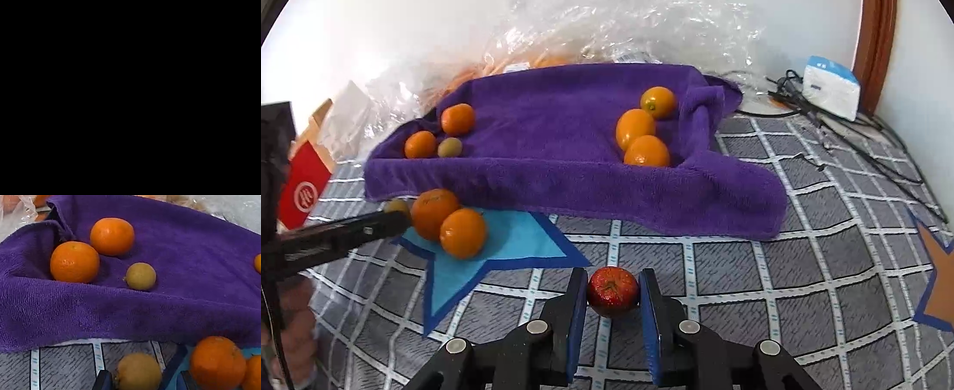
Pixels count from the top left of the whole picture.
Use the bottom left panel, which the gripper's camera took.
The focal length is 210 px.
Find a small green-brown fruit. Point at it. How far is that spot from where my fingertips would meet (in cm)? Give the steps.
Where the fingertips would meet: pixel (145, 377), depth ≈ 13.1 cm
Small green-brown fruit: pixel (140, 276), depth ≈ 16.4 cm
Forward = object depth − fingertip depth = 16.4 − 13.1 = 3.3 cm
Right of the fingertips ≈ -0.4 cm
Down from the fingertips ≈ -7.2 cm
Total distance = √(forward² + right² + down²) = √(3.3² + (-0.4)² + (-7.2)²) = 7.9 cm
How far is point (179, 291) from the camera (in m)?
0.190
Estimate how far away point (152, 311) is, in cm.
13.3
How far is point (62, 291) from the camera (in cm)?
11.3
